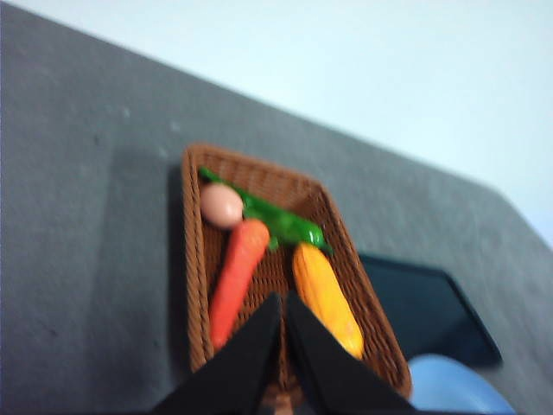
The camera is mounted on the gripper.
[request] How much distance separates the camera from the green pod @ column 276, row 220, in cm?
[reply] 43.4
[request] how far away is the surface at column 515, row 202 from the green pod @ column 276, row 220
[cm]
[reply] 98.8
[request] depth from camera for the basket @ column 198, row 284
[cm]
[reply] 30.0
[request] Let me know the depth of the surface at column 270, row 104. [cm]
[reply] 78.1
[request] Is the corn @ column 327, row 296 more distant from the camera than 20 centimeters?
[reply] Yes
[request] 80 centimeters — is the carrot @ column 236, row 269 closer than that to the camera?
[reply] Yes
